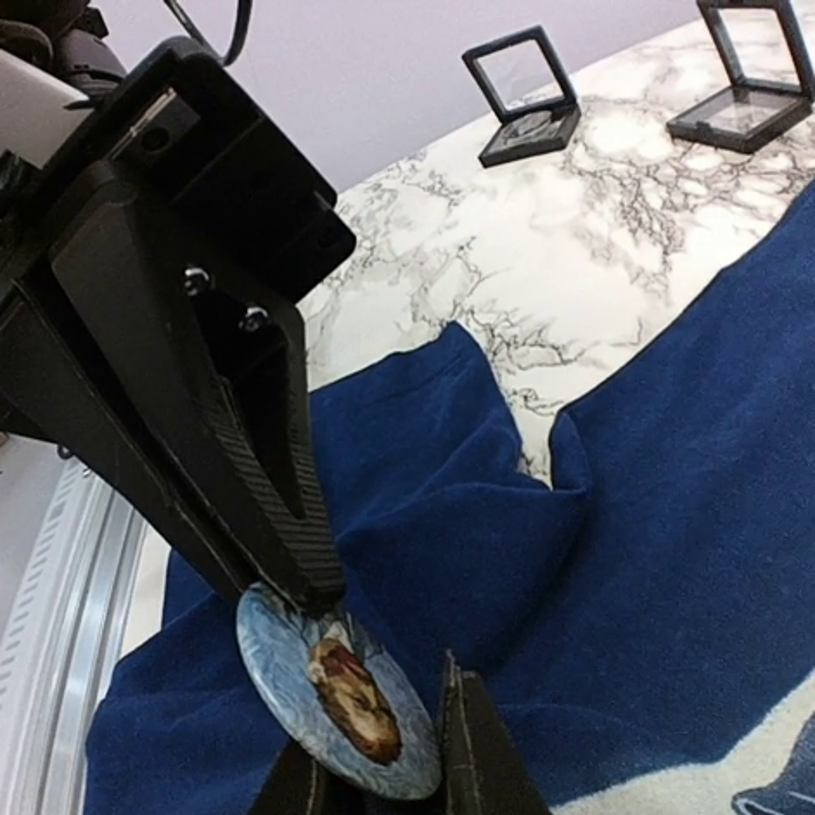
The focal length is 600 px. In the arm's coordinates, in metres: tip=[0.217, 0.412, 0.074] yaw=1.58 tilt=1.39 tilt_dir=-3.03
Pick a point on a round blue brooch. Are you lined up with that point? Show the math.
Round blue brooch: at (338, 701)
Where the gripper would land if lowered straight down: (378, 713)
Gap right in the image ≈ 0.003 m
Gap up in the image ≈ -0.006 m, after correcting for the viewing angle (in raw pixels, the point is above the landing spot)
Image right, in the arm's axes = (cos(yaw), sin(yaw)) = (cos(1.58), sin(1.58)) = (-0.009, 1.000)
Image up, in the arm's axes = (-sin(yaw), cos(yaw)) = (-1.000, -0.009)
Move = gap right × image right + gap up × image up = 0.003 × (-0.009, 1.000) + (-0.006) × (-1.000, -0.009) = (0.006, 0.003) m
Target = tip + move = (0.217, 0.412) + (0.006, 0.003) = (0.223, 0.415) m
Length of the move = √(0.006² + 0.003²) = 0.007 m
Lined up (within 0.02 m)? 0.007 < 0.02, so yes
